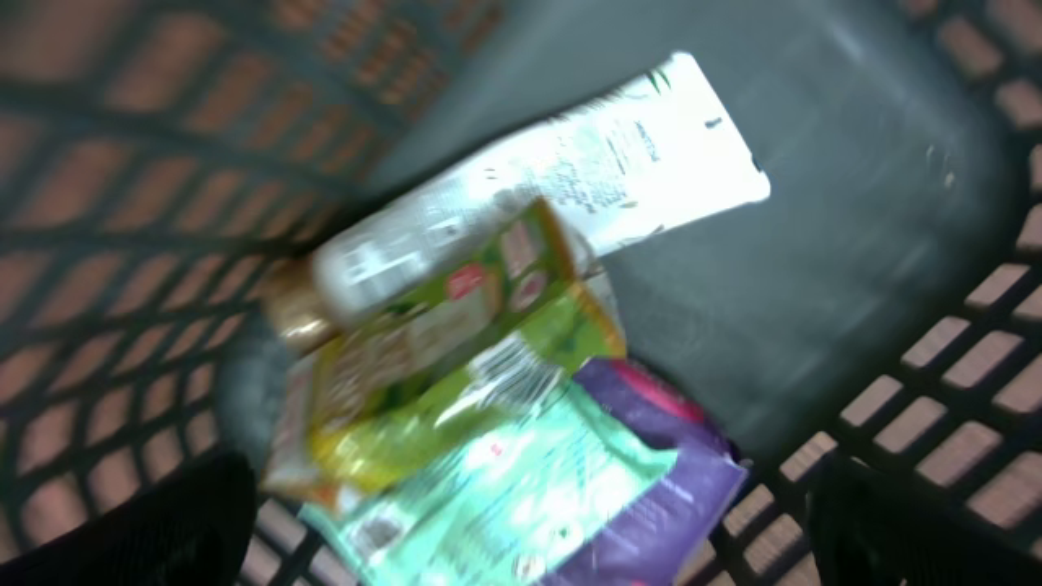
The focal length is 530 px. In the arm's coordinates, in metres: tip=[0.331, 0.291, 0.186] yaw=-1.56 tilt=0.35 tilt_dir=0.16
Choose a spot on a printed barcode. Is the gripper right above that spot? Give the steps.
Printed barcode: at (515, 376)
Where the gripper would land: (532, 376)
Offset right in the picture ≈ -0.005 m
Offset up in the picture ≈ 0.000 m
Picture right, in the arm's axes = (cos(yaw), sin(yaw)) = (cos(-1.56), sin(-1.56)) = (0.011, -1.000)
Picture up, in the arm's axes = (-sin(yaw), cos(yaw)) = (1.000, 0.011)
Move = offset right * picture right + offset up * picture up = -0.005 * (0.011, -1.000) + 0.000 * (1.000, 0.011) = (0.000, 0.005) m
Target = tip + move = (0.331, 0.291) + (0.000, 0.005) = (0.331, 0.296) m
Length of the move = sqrt(0.000^2 + 0.005^2) = 0.005 m
Lined up (within 0.02 m)? 0.005 < 0.02, so yes
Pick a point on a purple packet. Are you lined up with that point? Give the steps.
Purple packet: at (635, 554)
Where the gripper would land: (532, 376)
Offset right in the picture ≈ 0.041 m
Offset up in the picture ≈ -0.080 m
Picture right, in the arm's axes = (cos(yaw), sin(yaw)) = (cos(-1.56), sin(-1.56)) = (0.011, -1.000)
Picture up, in the arm's axes = (-sin(yaw), cos(yaw)) = (1.000, 0.011)
Move = offset right * picture right + offset up * picture up = 0.041 * (0.011, -1.000) + (-0.080) * (1.000, 0.011) = (-0.080, -0.042) m
Target = tip + move = (0.331, 0.291) + (-0.080, -0.042) = (0.251, 0.249) m
Length of the move = sqrt((-0.080)^2 + (-0.042)^2) = 0.090 m
Lined up (within 0.02 m)? 0.090 >= 0.02, so no
